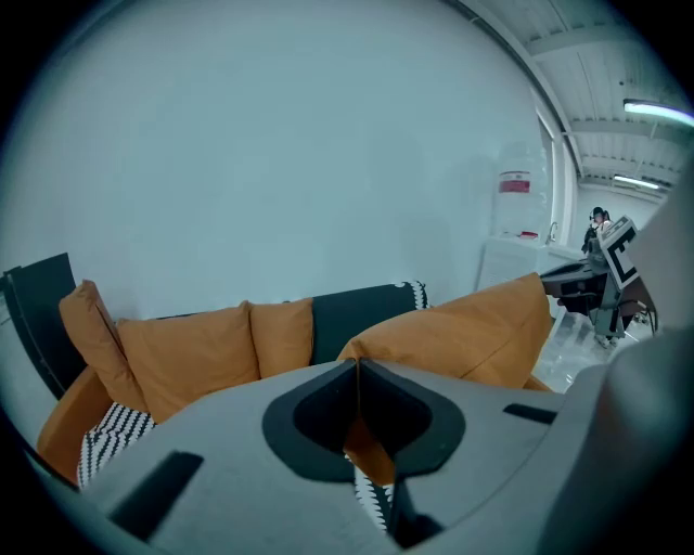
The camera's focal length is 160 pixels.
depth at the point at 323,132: 15.5 inches.
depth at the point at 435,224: 24.0 inches.
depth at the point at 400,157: 19.0 inches.
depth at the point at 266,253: 18.4 inches.
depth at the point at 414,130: 18.0 inches.
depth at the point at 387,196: 20.4 inches.
